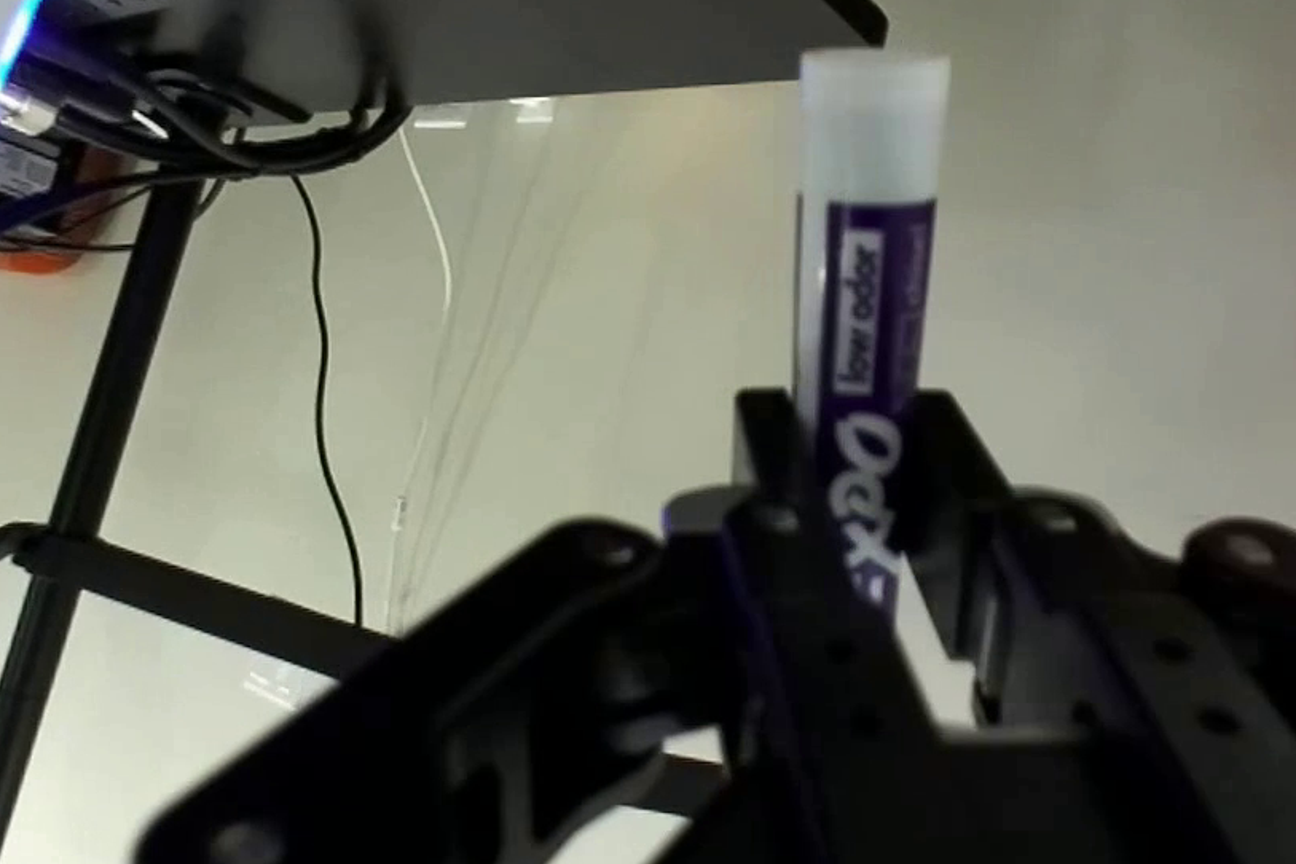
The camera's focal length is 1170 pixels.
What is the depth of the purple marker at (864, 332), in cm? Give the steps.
True size ≈ 1.6 cm
Endpoints: (796, 326), (920, 337)
Size in pixels = √((920 − 796)² + (337 − 326)²) = 124 px
Distance from the camera = focal length × true size ÷ size in pixels = 1170 × 1.6 ÷ 124 = 15.1 cm
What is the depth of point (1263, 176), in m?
1.039
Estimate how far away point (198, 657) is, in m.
1.649
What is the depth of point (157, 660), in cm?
169.1
